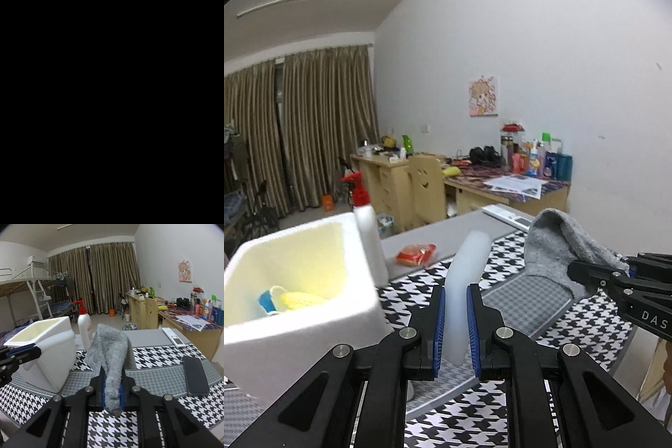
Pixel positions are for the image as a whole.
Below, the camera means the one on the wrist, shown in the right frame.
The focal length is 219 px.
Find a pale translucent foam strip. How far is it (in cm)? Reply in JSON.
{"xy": [465, 271], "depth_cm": 13.3}
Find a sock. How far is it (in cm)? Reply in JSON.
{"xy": [555, 245], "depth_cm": 17.6}
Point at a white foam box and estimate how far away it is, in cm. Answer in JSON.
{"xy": [297, 345], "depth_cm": 9.7}
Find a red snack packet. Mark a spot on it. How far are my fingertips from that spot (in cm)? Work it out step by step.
Where the fingertips would meet: pixel (454, 291), depth ≈ 13.1 cm
Red snack packet: pixel (415, 253), depth ≈ 42.8 cm
Ahead = object depth − fingertip depth = 42.8 − 13.1 = 29.7 cm
Right of the fingertips ≈ -7.7 cm
Down from the fingertips ≈ 0.4 cm
Straight-line distance = √(ahead² + right² + down²) = √(29.7² + (-7.7)² + 0.4²) = 30.7 cm
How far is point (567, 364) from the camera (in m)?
0.054
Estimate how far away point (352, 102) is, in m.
2.875
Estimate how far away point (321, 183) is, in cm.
310.5
